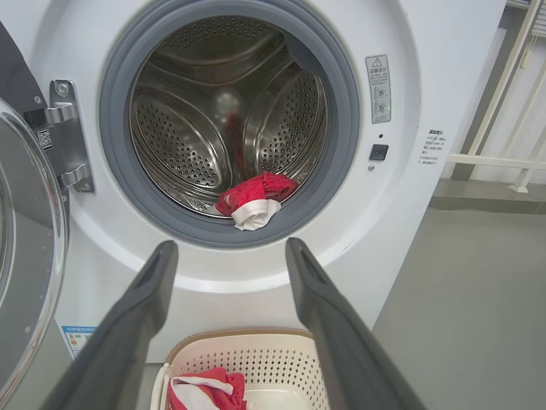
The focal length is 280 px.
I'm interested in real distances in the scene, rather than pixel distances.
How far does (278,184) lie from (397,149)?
0.605 ft

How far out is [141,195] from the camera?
0.376m

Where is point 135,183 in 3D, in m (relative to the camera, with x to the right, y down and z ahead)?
(-0.191, -0.030, 0.366)

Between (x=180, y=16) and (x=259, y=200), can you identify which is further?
(x=259, y=200)

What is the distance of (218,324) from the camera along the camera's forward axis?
1.608 ft

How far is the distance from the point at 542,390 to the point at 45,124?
106.0cm

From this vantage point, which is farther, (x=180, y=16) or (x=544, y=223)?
(x=544, y=223)

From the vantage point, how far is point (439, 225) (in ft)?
4.283

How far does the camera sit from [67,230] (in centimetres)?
22.1

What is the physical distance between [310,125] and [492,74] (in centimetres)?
122.3

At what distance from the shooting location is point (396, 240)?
1.524ft

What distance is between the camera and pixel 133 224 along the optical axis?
15.53 inches

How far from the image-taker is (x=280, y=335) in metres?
0.504

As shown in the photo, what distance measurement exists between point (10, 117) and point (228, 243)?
0.320 metres

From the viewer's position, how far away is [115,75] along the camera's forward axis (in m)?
0.305

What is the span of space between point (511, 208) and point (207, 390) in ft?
5.710

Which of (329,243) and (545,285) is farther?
(545,285)

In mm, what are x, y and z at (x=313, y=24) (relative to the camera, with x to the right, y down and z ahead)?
(45, -201, 320)

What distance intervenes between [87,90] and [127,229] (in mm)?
195

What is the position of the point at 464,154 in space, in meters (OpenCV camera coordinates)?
(1.048, -0.277, 1.625)

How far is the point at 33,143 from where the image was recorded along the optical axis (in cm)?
17.4

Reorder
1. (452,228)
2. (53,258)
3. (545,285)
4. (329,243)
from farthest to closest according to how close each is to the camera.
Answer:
(452,228) → (545,285) → (329,243) → (53,258)

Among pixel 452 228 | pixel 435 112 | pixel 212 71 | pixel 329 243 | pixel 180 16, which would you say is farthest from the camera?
pixel 452 228
